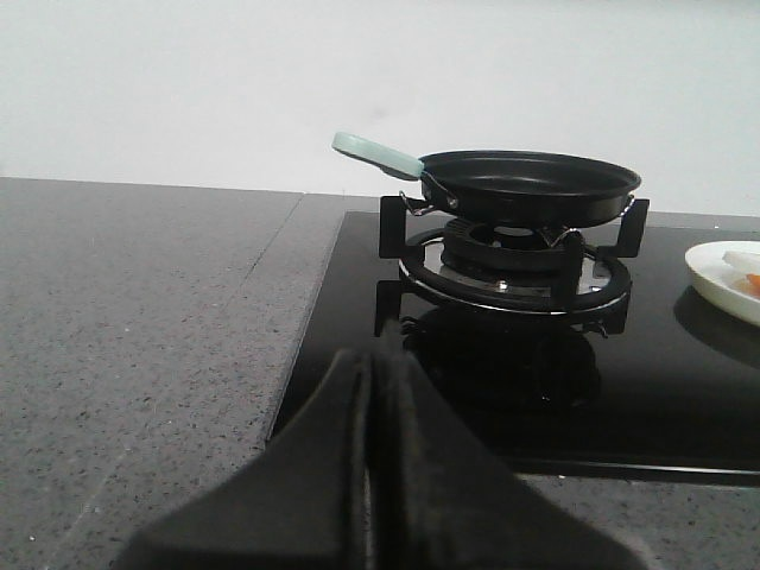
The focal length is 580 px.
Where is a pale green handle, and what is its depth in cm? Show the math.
Location: (377, 153)
Endpoints: (334, 139), (422, 174)
Span in the image = √((422 − 334)² + (174 − 139)²) = 95 px
Real span ≈ 6.3 cm
Depth = focal length × real span / span in the image = 580 × 6.3 / 95 = 38.5 cm
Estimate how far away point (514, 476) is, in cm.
7.4
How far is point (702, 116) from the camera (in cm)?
69.0
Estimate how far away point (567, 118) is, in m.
0.69
